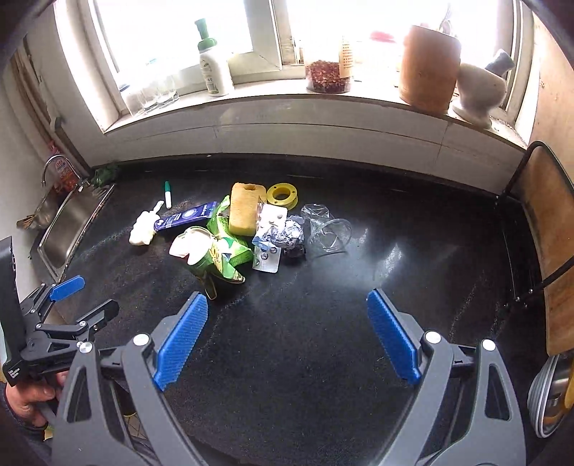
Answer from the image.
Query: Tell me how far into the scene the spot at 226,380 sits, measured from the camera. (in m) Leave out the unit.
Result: 0.249
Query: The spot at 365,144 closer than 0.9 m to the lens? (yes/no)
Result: yes
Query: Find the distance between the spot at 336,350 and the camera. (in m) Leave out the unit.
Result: 0.260
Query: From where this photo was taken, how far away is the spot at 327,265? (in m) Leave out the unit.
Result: 0.331
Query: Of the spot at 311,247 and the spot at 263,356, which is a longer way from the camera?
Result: spot at 311,247
